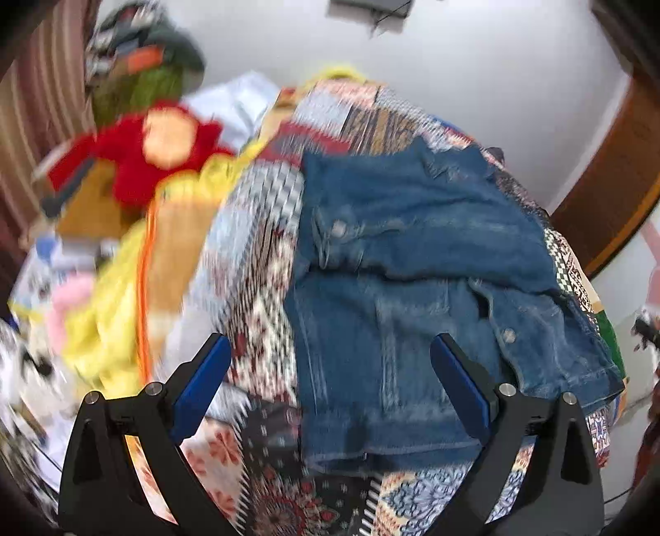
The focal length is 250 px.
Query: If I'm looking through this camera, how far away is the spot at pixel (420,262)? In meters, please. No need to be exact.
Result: approximately 0.30 meters
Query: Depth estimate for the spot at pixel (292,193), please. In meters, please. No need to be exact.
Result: approximately 0.35 meters
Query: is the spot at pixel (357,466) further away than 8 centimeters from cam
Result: yes
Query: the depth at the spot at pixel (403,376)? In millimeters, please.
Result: approximately 219 millimeters
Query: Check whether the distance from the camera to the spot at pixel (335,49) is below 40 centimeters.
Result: no
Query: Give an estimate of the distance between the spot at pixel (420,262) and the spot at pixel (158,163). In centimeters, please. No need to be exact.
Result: approximately 45 centimeters
